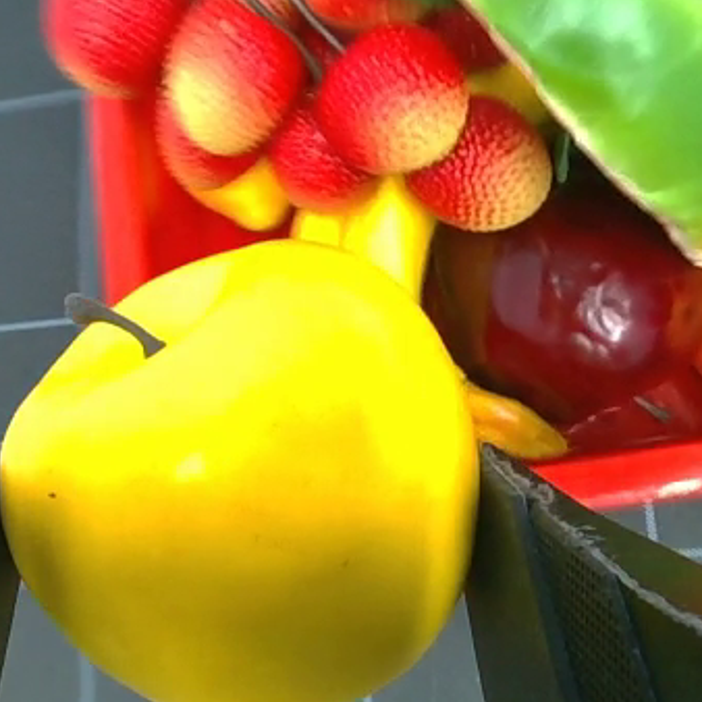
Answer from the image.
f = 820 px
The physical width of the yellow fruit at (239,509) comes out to 0.069 m.
